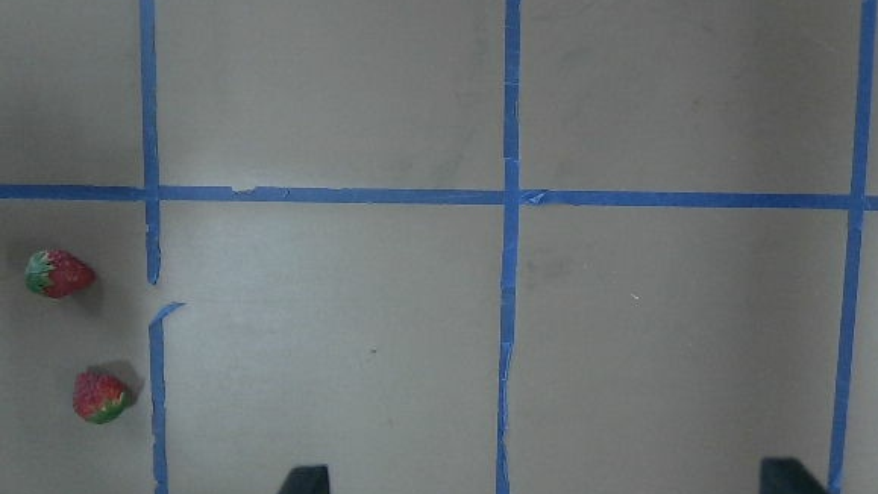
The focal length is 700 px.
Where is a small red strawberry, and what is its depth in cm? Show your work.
Location: (55, 275)
Endpoints: (60, 250), (60, 296)
Size in pixels = 296 - 250 = 46 px
Physical size ≈ 3.0 cm
Distance from the camera = focal length * physical size / size in pixels = 700 * 3.0 / 46 = 45.7 cm
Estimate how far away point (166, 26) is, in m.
0.467
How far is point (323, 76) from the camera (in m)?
0.471
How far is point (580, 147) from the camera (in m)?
0.477
